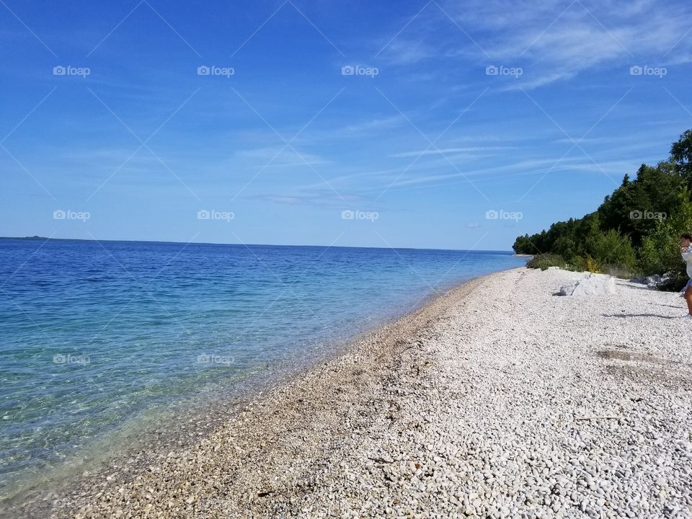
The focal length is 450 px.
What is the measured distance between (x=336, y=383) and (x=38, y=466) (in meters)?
4.91

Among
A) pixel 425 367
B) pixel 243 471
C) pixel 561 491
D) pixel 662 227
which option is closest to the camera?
pixel 561 491

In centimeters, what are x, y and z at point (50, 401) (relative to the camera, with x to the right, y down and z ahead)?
(-553, 265, 845)

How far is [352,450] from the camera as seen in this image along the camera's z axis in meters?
5.54

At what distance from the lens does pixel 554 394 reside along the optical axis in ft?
22.7

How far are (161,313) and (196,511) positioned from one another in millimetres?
14709

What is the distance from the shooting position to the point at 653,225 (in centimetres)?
4712

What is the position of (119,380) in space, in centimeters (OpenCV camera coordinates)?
(-485, 260, 965)

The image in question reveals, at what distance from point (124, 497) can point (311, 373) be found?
5200 mm

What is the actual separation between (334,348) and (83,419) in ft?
21.4

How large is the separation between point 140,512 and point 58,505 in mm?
1196

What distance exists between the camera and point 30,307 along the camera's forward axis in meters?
19.1

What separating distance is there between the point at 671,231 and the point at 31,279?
39.9 meters

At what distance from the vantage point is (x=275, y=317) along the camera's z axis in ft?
58.2

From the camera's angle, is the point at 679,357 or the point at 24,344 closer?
the point at 679,357

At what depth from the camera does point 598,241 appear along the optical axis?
35.6 metres

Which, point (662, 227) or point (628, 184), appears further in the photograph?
point (628, 184)

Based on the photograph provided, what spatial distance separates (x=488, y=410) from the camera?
6340mm

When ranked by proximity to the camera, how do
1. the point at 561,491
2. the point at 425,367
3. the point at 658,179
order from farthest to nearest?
the point at 658,179
the point at 425,367
the point at 561,491

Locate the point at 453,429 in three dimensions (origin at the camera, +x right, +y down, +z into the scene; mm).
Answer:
(1377, 2179, 5766)

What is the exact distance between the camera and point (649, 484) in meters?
4.39

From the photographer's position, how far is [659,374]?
794 cm

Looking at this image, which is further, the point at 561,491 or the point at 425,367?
the point at 425,367
